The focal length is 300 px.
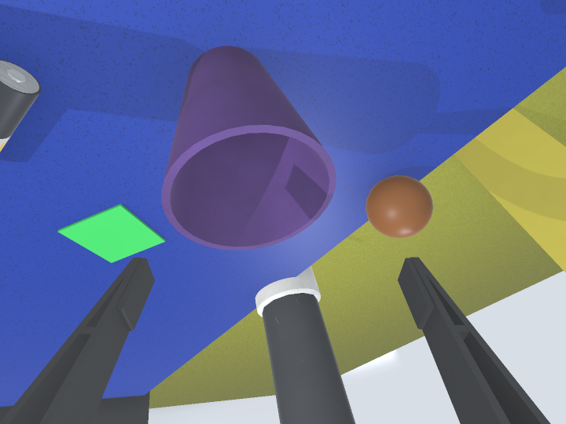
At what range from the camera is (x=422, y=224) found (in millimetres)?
250

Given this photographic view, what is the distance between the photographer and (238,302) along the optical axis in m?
0.41

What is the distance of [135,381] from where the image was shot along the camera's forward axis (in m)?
0.56

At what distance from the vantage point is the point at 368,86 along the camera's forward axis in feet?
0.67

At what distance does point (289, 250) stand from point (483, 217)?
211.5 centimetres

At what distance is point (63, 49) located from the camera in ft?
0.49

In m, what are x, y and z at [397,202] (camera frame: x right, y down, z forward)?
(0.094, -0.007, 0.244)

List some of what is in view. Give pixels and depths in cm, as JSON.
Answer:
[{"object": "tile", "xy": [112, 234], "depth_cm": 25.3}, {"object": "ball", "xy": [399, 206], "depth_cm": 24.4}, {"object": "cup", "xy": [243, 169], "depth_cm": 17.6}]

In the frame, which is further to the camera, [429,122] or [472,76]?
[429,122]

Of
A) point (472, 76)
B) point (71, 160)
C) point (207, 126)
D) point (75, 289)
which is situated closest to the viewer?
point (207, 126)

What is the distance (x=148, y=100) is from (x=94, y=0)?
5.1 cm

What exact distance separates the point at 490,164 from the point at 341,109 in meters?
1.28

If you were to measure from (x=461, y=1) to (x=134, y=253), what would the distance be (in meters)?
0.31

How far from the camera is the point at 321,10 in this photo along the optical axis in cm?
16.3

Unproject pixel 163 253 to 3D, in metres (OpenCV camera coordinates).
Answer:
(-0.116, 0.040, 0.291)

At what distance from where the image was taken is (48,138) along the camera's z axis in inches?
7.17

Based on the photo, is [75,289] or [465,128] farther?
[75,289]

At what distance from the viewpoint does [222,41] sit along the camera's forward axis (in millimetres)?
163
